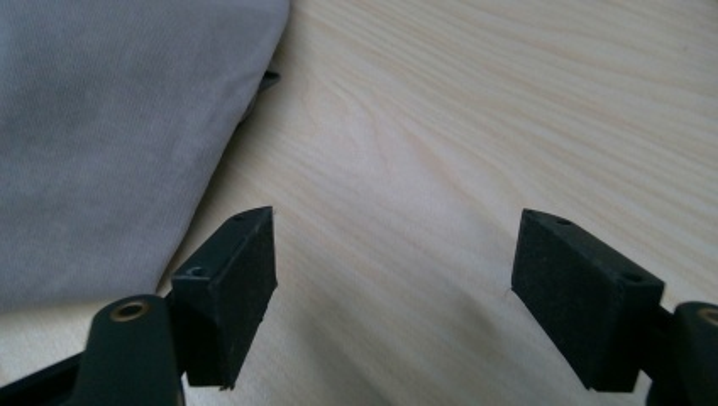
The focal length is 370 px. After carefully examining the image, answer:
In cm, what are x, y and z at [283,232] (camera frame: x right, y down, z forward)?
(-2.7, 1.1, 13.2)

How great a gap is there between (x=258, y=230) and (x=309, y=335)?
1.87 inches

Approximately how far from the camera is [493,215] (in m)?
0.134

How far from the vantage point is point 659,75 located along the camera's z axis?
17.0 cm

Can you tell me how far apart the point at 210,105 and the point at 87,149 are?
0.041 m

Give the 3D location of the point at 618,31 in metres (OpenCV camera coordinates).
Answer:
(0.133, -0.088, 0.186)

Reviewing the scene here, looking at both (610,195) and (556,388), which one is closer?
(556,388)

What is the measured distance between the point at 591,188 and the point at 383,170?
0.080m

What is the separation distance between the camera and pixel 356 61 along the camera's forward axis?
177 mm

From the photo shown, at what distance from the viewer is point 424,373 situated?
109 mm

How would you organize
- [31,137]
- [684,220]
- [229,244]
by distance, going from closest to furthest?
[229,244], [31,137], [684,220]

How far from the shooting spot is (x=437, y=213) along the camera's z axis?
0.135 metres

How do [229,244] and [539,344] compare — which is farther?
[539,344]

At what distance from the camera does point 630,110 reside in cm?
15.9

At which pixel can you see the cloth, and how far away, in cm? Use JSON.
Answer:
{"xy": [127, 134], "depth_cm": 11.8}

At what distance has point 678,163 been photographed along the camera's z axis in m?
0.145

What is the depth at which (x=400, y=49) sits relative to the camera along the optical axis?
7.14 inches

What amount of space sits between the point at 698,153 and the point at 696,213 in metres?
0.031
